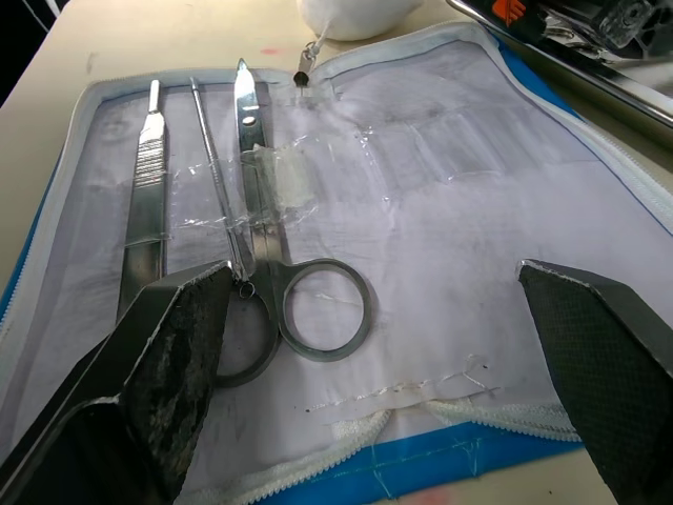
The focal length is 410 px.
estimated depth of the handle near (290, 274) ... 11 centimetres
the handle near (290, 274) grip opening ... 2 centimetres
